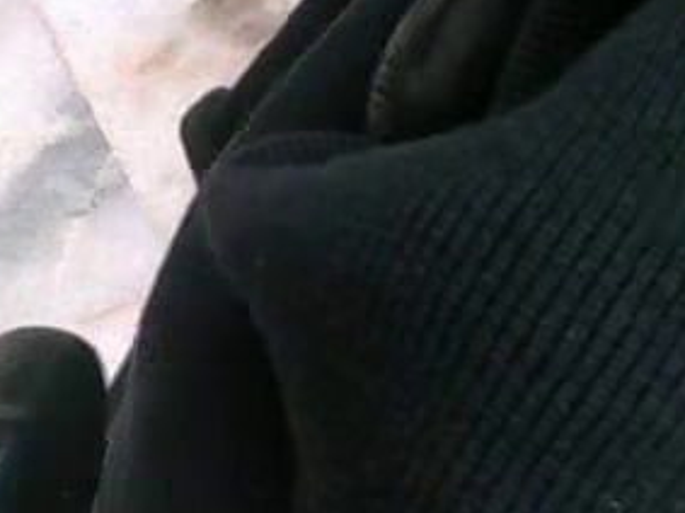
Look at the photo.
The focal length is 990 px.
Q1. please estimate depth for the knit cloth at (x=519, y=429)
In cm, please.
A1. 6

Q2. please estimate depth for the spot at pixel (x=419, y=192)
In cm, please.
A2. 7

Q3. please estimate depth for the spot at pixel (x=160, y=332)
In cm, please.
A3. 10

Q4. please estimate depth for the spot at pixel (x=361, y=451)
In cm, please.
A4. 7

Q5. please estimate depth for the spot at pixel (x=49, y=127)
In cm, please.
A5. 92

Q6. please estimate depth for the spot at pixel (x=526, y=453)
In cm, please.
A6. 6

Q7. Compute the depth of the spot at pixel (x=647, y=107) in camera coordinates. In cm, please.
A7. 7

